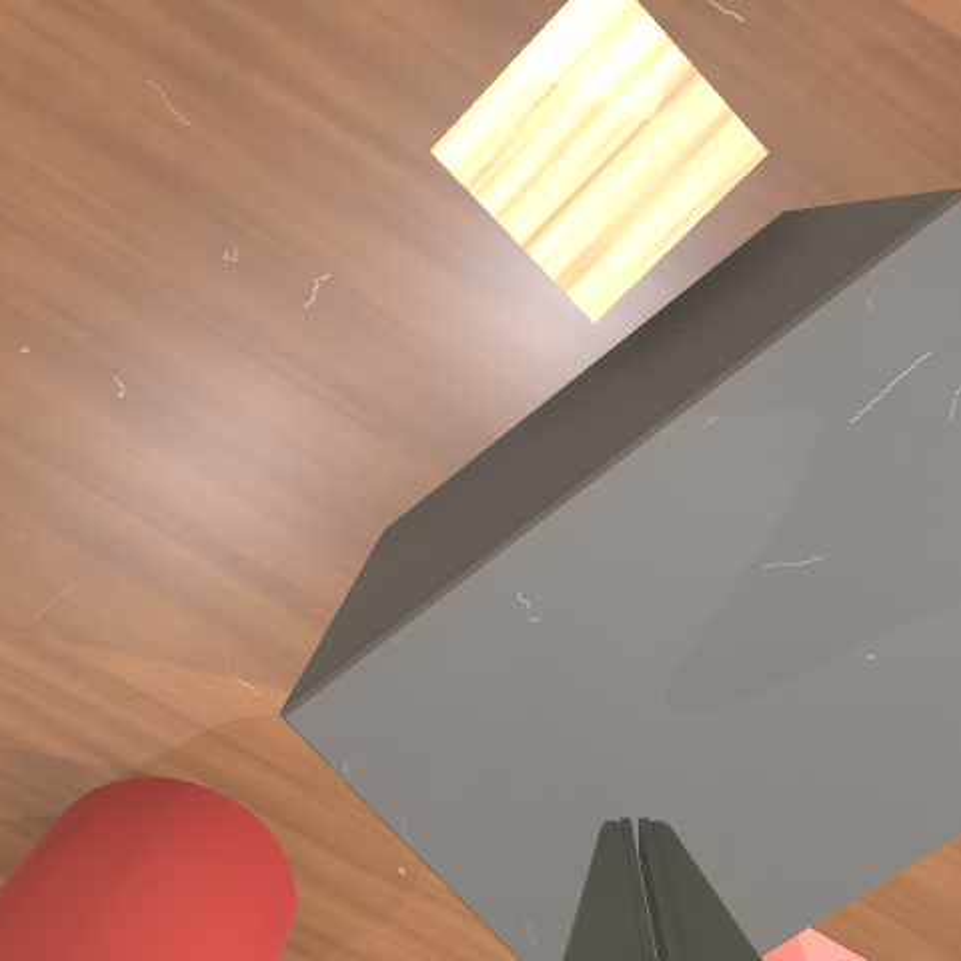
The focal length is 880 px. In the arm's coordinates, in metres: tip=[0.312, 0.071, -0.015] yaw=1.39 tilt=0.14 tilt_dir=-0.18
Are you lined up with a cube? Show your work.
Cube: pixel (599, 149)
Going straight down, the gripper lands at: (619, 731)
Offset right in the picture ≈ -0.002 m
Offset up in the picture ≈ 0.082 m
Picture right, in the arm's axes = (cos(yaw), sin(yaw)) = (cos(1.39), sin(1.39)) = (0.180, 0.984)
Picture up, in the arm's axes = (-sin(yaw), cos(yaw)) = (-0.984, 0.180)
Move = offset right × picture right + offset up × picture up = -0.002 × (0.180, 0.984) + 0.082 × (-0.984, 0.180) = (-0.081, 0.013) m
Goal = tip + move = (0.312, 0.071) + (-0.081, 0.013) = (0.231, 0.084) m
Distance to move = √((-0.081)² + 0.013²) = 0.082 m
Lined up (within 0.02 m)? 0.082 ≥ 0.02, so no
